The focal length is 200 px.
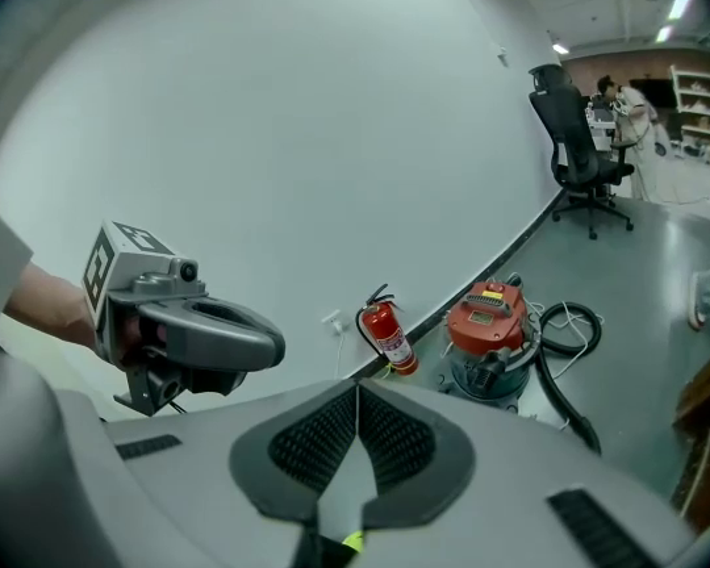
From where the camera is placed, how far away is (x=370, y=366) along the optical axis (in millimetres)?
967

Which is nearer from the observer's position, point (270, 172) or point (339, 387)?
point (339, 387)

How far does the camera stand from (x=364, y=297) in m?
0.835

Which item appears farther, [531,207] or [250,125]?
[531,207]

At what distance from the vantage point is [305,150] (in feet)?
1.885

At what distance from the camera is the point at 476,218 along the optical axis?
93.6 cm

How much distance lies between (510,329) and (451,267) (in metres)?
0.594

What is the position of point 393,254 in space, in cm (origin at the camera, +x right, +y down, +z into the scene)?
(16.4, -12.5, 81.9)

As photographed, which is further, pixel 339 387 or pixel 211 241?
pixel 211 241

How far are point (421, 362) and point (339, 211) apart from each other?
2.648ft

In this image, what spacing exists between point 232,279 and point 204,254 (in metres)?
0.126

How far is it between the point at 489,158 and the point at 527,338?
3.220 ft

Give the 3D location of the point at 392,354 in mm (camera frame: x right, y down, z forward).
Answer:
(164, 308, 829)

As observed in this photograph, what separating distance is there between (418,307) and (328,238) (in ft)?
1.875

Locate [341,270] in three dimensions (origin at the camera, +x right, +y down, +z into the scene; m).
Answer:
(-0.054, -0.053, 0.759)

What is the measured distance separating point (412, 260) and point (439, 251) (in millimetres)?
168

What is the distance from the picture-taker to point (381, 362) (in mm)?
977

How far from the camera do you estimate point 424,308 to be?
98.4 centimetres

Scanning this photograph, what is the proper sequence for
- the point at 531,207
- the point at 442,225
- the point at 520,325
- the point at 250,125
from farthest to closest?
the point at 531,207 > the point at 442,225 > the point at 250,125 > the point at 520,325

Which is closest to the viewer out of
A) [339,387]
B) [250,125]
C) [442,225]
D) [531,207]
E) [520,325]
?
[339,387]

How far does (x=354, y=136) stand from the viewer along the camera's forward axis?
24.04 inches

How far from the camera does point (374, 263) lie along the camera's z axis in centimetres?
80.0

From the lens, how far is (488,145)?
0.824 metres
